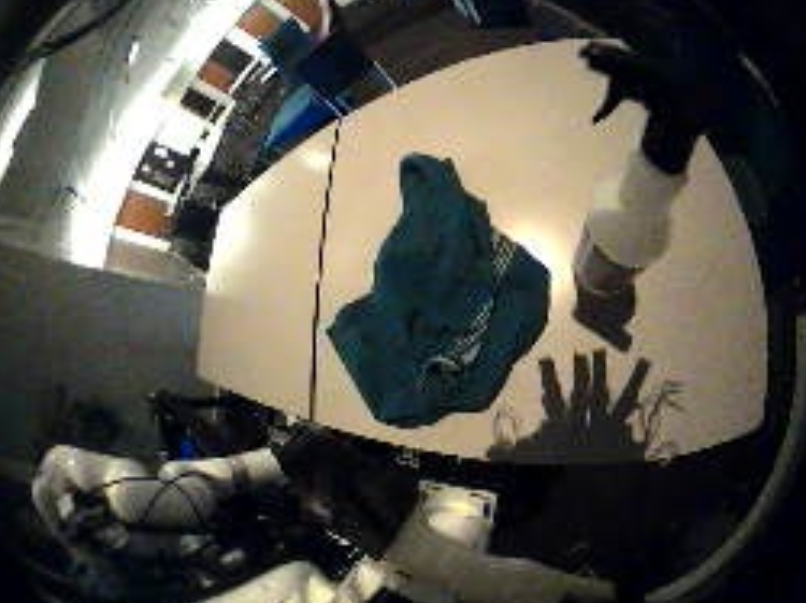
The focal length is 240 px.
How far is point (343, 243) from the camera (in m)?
0.51
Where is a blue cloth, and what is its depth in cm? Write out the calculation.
Pixel: (430, 343)
Opposite edges: (374, 273), (534, 342)
Size in the image = √((534 - 374)² + (342 - 273)²) = 174 px
True size ≈ 24.6 cm
Distance = focal length · true size / size in the image = 240 · 24.6 / 174 = 33.9 cm
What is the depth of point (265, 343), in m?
0.61
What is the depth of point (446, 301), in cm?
34.1
